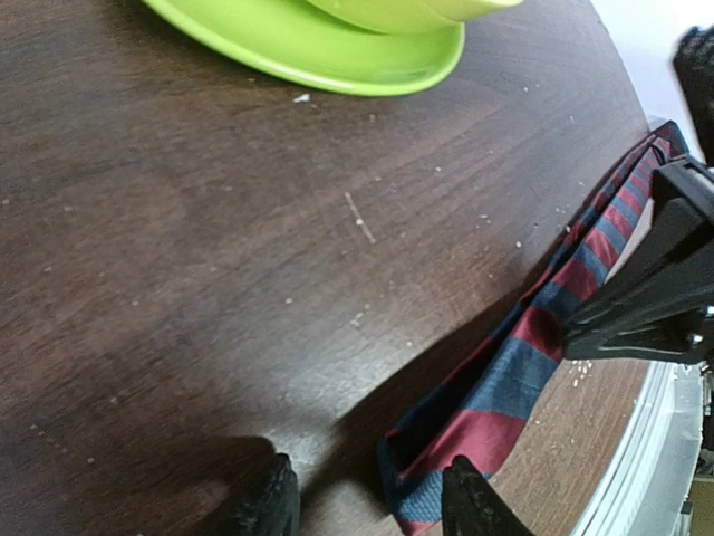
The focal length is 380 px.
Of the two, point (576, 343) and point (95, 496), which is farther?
point (576, 343)

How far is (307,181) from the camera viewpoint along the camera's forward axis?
0.110 metres

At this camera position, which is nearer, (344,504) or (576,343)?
(344,504)

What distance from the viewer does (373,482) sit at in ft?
0.364

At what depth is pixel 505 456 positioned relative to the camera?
0.118m

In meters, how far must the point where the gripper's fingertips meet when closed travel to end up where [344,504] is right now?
0.023

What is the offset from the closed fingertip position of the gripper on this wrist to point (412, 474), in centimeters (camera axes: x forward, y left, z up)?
(0.6, -1.2, -0.4)

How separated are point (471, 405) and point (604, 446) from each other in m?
0.193

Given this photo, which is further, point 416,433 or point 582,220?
point 582,220

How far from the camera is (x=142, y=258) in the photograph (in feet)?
0.269

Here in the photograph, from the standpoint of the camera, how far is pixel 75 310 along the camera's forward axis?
7.1 centimetres

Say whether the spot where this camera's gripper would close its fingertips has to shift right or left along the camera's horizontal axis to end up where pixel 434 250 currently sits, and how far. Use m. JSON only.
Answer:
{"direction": "right", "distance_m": 0.024}

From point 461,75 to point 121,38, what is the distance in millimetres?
148

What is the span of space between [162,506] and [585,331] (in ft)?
0.504

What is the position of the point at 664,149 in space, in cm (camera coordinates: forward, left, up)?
(41.1, -43.8, 19.1)

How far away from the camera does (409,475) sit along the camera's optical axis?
9.9 cm

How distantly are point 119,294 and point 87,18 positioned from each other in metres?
0.086

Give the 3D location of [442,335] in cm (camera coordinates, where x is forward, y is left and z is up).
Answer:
(13.4, -2.8, -2.1)

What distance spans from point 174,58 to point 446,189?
0.358 ft

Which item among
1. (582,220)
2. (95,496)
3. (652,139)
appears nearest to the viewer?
(95,496)

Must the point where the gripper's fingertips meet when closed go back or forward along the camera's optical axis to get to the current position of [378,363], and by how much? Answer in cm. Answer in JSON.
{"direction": "forward", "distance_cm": 2.4}

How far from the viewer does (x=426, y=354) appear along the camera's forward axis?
0.423 ft

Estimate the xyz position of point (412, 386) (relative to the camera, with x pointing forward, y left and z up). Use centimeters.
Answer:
(12.4, -1.6, -3.7)

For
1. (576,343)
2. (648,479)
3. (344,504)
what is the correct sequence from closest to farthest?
1. (344,504)
2. (576,343)
3. (648,479)

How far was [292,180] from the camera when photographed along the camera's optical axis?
108 mm

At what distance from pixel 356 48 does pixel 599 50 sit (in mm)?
433

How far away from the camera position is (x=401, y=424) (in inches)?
4.53
